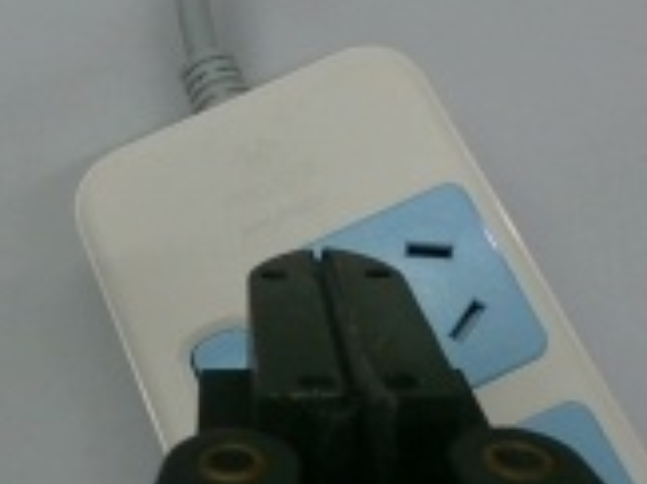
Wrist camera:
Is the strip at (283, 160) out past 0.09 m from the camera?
Yes
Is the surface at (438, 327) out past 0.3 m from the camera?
No
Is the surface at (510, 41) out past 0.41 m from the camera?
No
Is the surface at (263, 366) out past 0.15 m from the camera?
No
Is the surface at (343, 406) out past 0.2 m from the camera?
No
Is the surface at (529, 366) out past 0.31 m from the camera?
No
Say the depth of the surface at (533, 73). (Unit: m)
I'd estimate 0.198 m.
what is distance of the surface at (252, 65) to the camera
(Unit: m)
Roughly 0.201 m.
